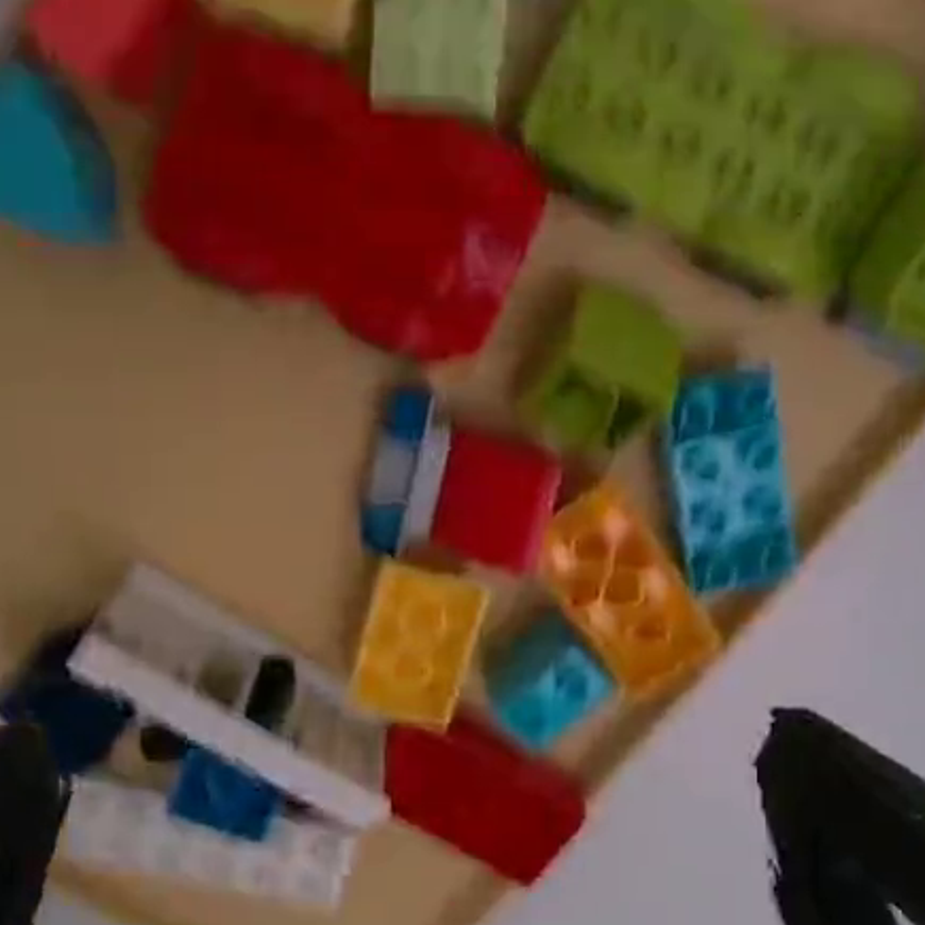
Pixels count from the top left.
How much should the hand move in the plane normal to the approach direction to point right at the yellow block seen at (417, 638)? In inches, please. right 0.1, down 3.2
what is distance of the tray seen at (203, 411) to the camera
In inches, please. 9.7
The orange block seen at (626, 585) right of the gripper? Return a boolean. True
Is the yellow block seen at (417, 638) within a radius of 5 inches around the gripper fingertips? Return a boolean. False
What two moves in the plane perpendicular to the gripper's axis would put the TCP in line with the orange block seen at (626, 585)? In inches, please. right 2.5, down 2.7
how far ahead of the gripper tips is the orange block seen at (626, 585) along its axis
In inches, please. 5.2
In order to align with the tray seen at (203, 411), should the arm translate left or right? left
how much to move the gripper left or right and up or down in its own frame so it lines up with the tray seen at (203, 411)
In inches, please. left 2.4, down 0.9
